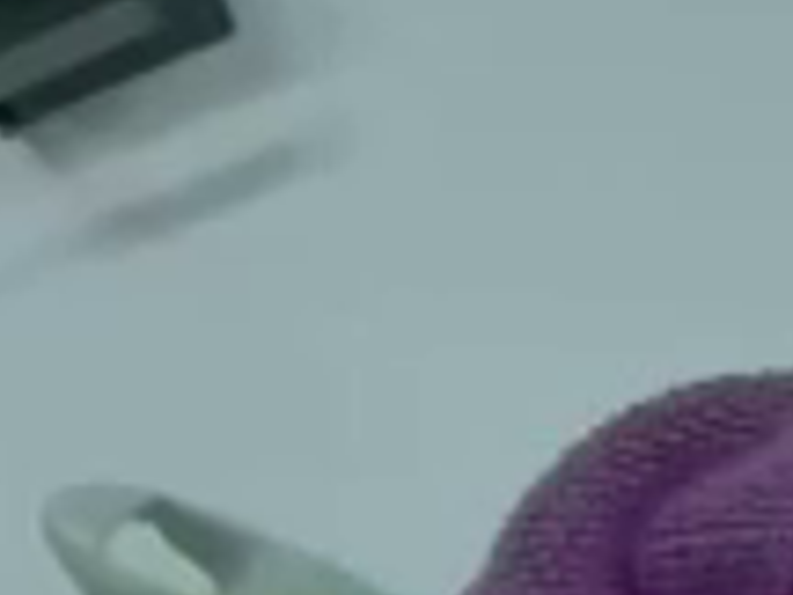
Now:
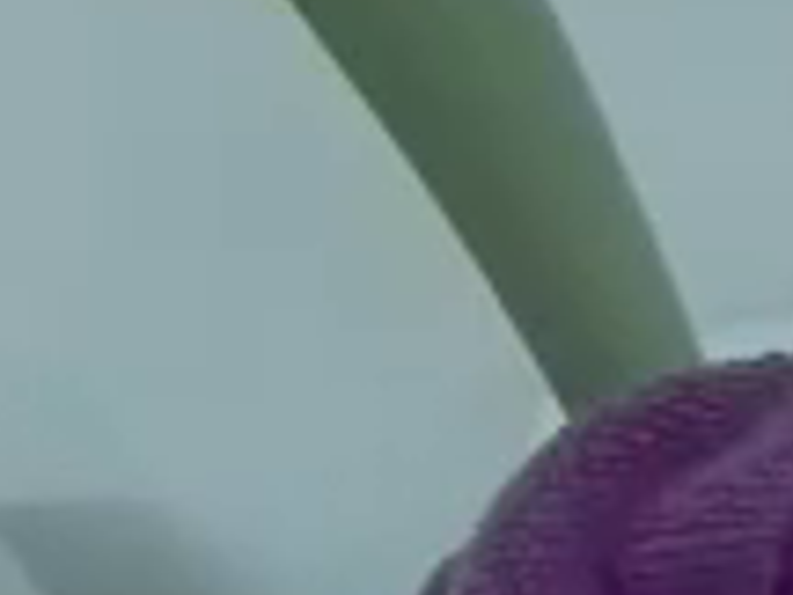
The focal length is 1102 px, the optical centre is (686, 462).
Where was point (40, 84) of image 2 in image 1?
[34, 578]
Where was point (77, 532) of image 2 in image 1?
out of view
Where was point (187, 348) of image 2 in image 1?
out of view
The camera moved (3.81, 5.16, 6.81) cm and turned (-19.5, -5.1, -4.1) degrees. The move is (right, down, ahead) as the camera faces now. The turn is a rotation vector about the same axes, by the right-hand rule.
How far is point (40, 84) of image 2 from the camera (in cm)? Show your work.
Match in image 1: (34, 578)
Lens distortion: too large to triangulate
Estimated depth ~ 61.6 cm
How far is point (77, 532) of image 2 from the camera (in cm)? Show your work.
Match in image 1: out of view, so can't triangulate
Estimated depth ~ 87.3 cm
